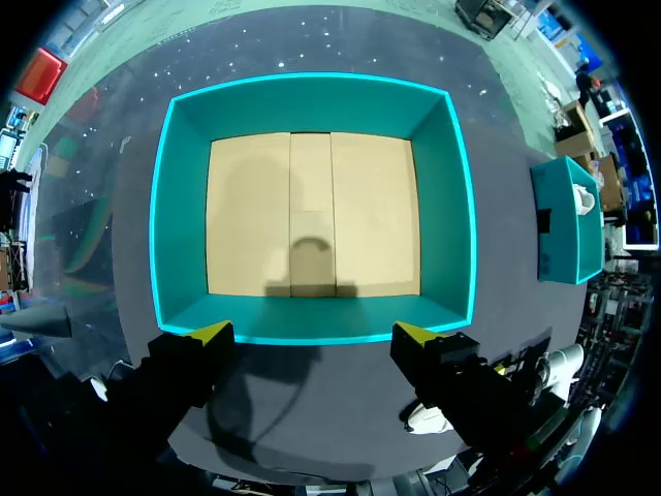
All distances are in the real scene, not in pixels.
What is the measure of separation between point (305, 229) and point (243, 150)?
17.3cm

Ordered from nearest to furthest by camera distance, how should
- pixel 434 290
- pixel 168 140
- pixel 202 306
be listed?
1. pixel 168 140
2. pixel 202 306
3. pixel 434 290

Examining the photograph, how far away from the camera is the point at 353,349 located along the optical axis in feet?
1.124

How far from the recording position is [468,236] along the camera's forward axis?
21.1 centimetres

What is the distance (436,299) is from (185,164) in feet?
1.358

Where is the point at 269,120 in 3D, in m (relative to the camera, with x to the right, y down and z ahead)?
(-0.081, -0.192, 0.285)

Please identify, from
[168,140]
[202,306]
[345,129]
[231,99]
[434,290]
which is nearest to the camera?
[168,140]

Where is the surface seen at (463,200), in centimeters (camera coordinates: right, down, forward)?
(16.6, -5.5, 21.7)

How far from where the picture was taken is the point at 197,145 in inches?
10.94

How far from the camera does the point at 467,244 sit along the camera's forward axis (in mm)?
214

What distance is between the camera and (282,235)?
0.331 m

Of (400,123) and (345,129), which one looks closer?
(400,123)

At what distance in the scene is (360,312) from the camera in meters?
0.269

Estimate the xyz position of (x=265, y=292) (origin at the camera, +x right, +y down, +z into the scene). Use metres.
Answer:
(-0.089, 0.072, 0.332)

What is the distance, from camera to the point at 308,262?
0.333m

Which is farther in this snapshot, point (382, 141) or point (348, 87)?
point (382, 141)

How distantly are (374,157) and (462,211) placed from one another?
0.572ft

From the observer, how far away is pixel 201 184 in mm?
307

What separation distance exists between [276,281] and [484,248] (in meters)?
0.399

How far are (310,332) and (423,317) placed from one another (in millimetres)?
135

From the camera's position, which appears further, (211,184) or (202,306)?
(211,184)

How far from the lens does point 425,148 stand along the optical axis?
0.292 meters

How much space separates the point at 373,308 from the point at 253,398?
0.299 metres
